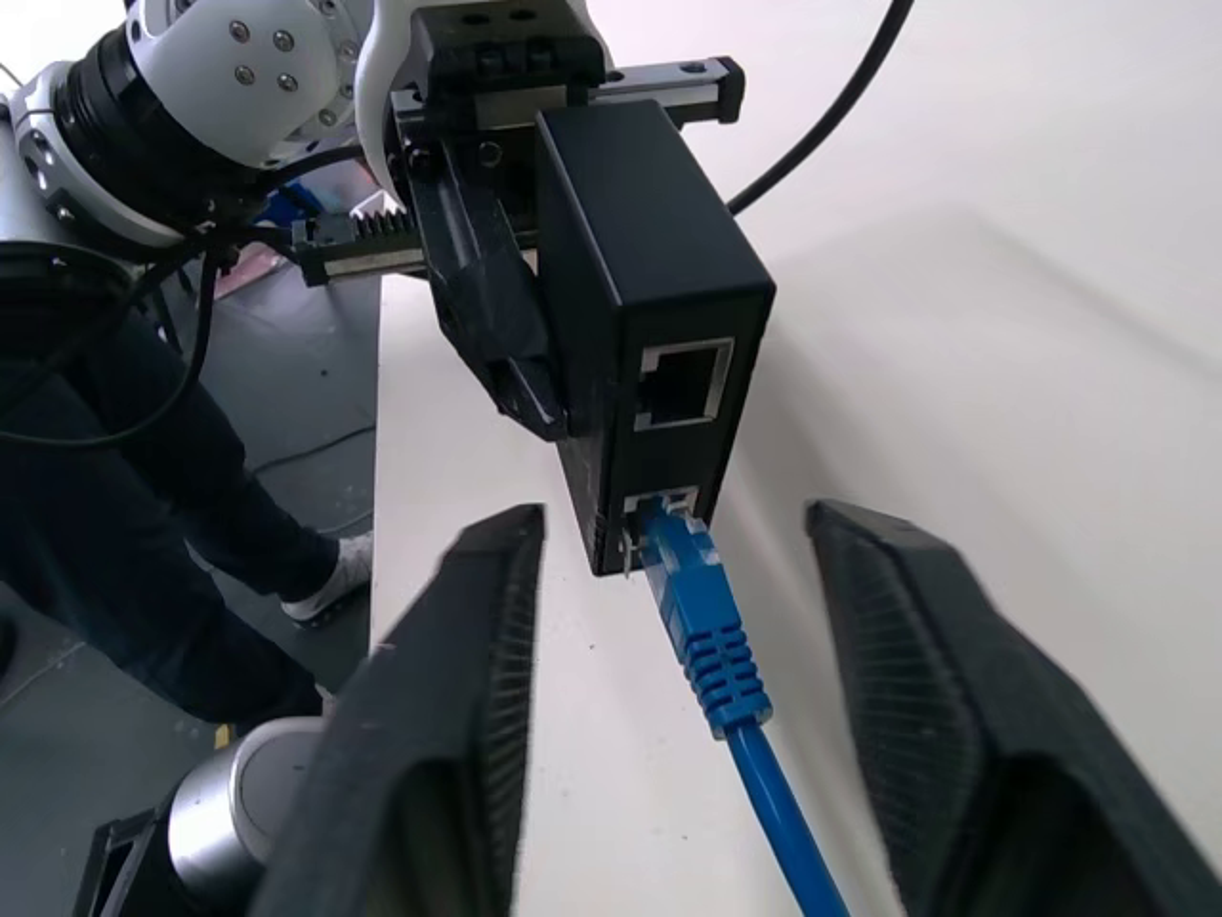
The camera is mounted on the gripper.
> The small black box at (659, 291) is how far from the camera? No need to be exact.
4 in.
